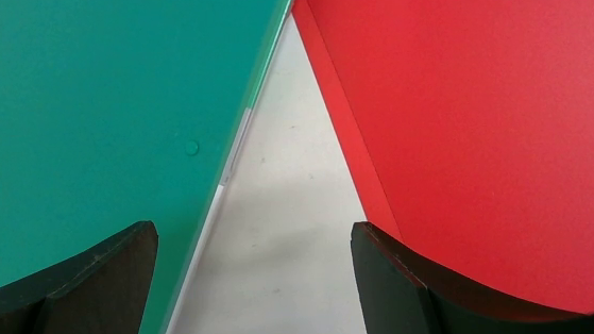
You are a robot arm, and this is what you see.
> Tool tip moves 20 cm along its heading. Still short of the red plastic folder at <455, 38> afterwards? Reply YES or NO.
NO
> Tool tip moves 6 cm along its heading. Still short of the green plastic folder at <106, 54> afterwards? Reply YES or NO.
YES
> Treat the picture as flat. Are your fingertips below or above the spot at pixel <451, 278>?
above
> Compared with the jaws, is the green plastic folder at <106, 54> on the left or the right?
left
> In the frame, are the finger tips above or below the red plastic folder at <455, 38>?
below
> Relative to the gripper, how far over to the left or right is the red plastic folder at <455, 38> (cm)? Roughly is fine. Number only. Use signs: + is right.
+10
